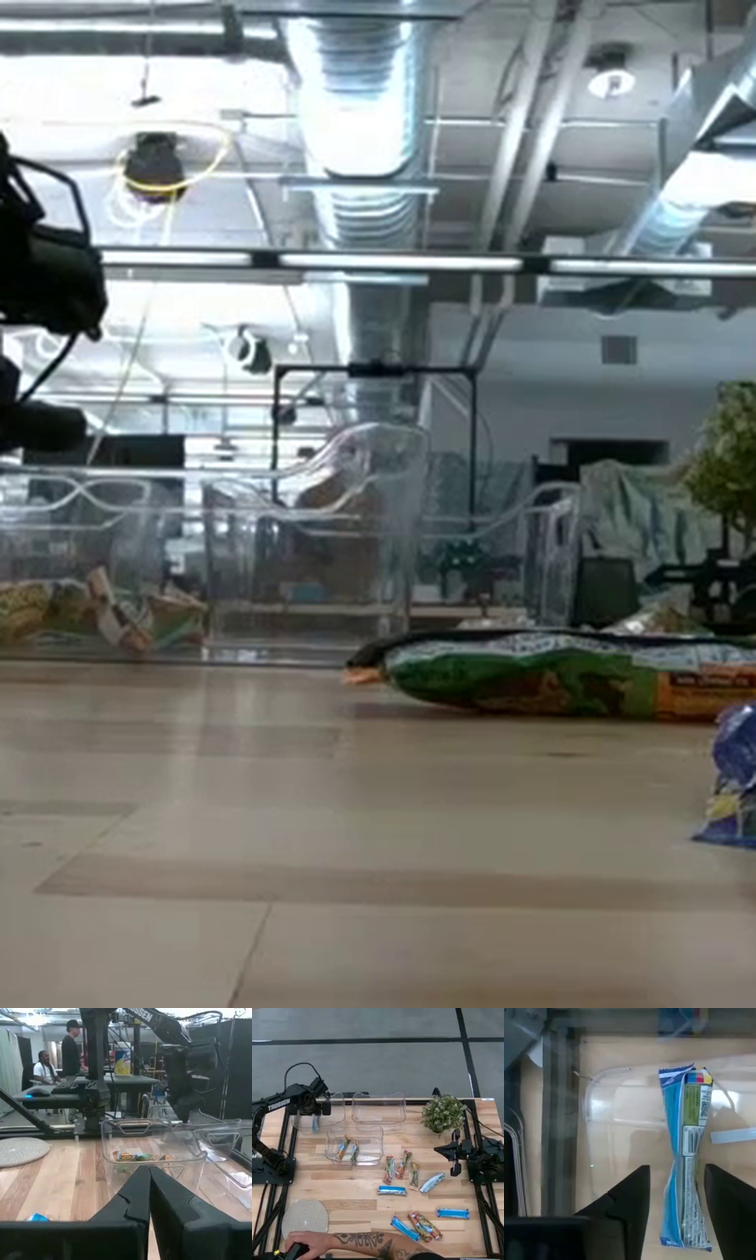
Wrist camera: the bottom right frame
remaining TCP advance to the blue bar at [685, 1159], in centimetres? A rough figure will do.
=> 3
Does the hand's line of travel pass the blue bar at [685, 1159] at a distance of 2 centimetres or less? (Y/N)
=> Y
